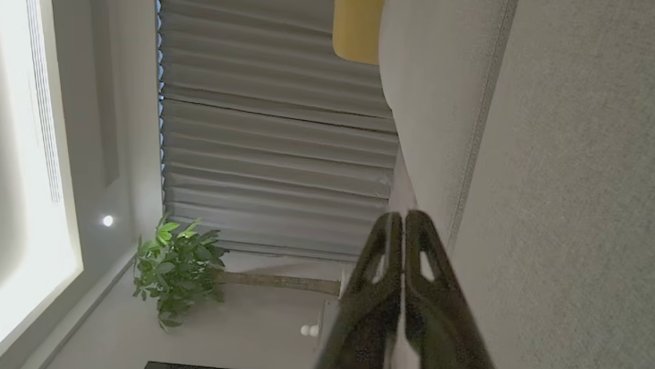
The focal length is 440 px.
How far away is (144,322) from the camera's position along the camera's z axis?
3.516m

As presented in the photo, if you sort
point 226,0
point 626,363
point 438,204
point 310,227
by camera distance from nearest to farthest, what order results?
1. point 626,363
2. point 438,204
3. point 226,0
4. point 310,227

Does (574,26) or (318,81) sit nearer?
(574,26)

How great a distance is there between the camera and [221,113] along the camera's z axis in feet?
13.054

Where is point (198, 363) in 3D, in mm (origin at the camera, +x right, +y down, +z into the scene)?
(-875, 1230, 3185)

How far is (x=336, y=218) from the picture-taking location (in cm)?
427.0

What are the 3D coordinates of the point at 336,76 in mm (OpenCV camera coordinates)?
(79, -908, 3781)

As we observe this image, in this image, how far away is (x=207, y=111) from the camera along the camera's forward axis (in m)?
3.981

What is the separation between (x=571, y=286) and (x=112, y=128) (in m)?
4.082

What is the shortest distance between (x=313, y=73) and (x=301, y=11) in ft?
1.620

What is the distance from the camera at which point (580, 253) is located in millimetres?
201

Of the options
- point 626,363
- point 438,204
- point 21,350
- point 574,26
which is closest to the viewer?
point 626,363

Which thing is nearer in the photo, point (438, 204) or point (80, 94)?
point (438, 204)

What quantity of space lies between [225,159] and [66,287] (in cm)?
152.7

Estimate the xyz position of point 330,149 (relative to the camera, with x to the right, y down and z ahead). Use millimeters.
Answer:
(36, -315, 4022)

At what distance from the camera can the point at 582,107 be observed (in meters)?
0.216

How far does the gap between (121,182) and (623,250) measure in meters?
4.289

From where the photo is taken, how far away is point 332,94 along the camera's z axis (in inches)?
151.25

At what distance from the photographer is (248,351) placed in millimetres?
3292

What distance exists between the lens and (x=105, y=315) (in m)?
3.576

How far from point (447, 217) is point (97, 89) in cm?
354.9

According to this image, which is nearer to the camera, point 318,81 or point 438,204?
point 438,204

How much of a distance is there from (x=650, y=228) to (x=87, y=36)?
3.845 meters
